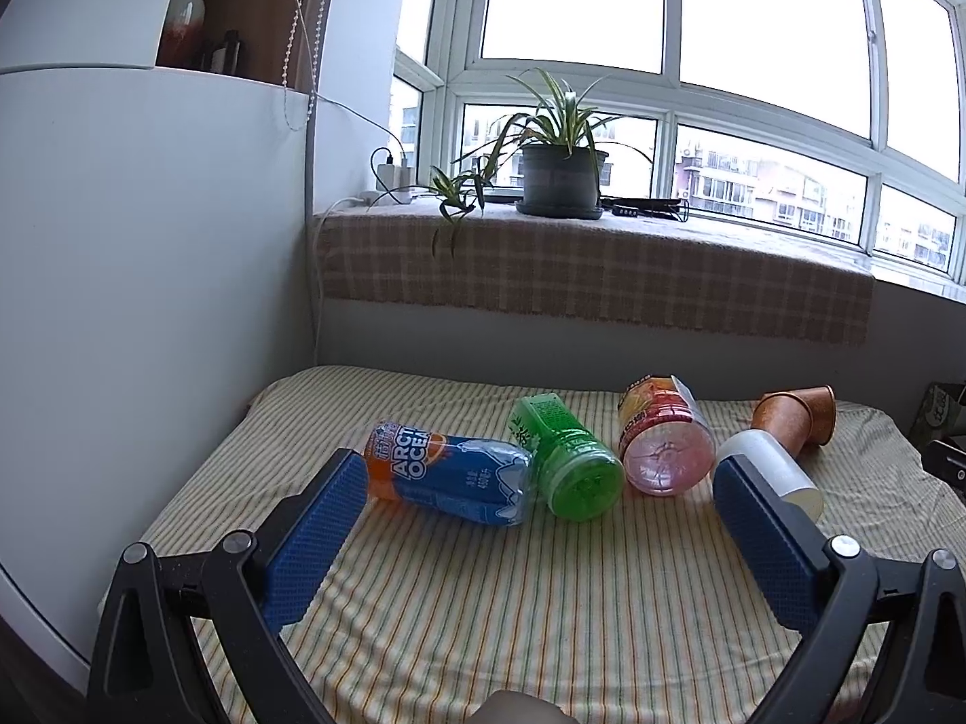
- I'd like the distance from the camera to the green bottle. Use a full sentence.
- Seen from the camera, the green bottle lies at a depth of 29.1 cm.
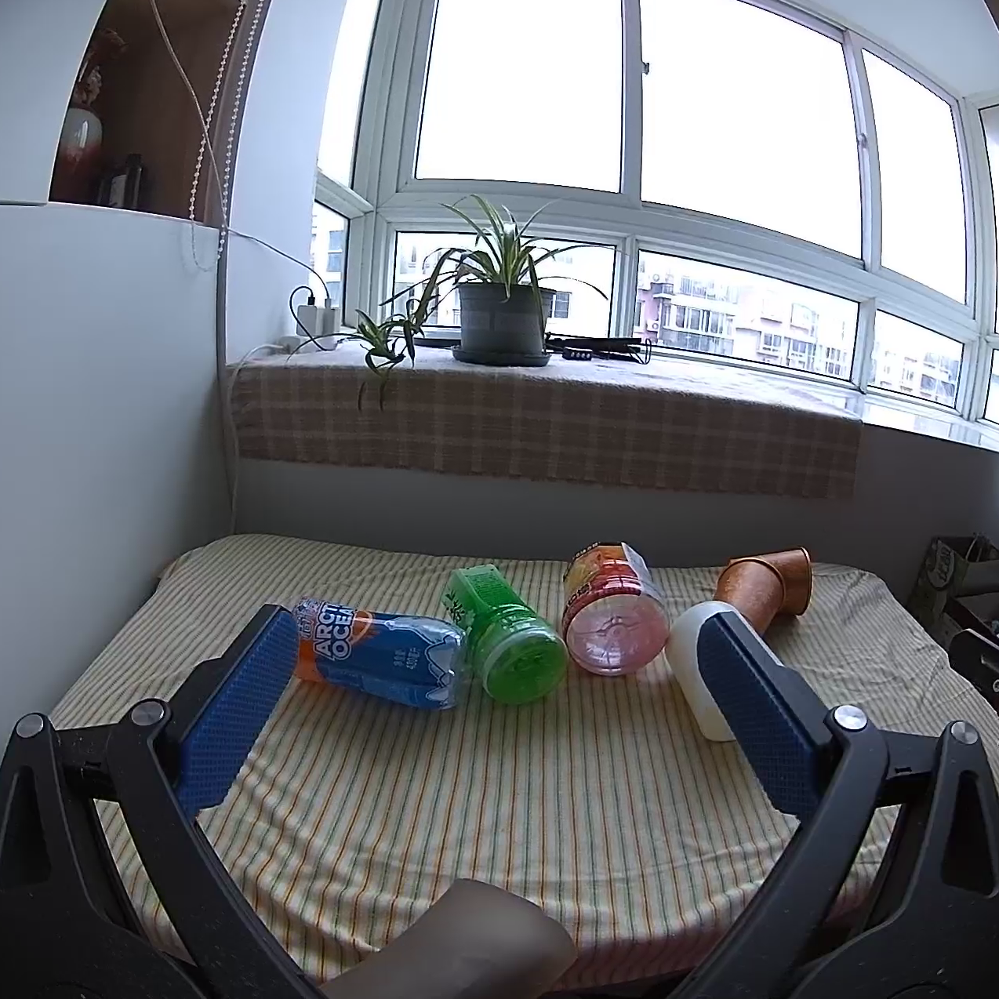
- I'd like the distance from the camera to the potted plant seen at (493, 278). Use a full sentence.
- Seen from the camera, the potted plant seen at (493, 278) lies at a depth of 64.3 cm.
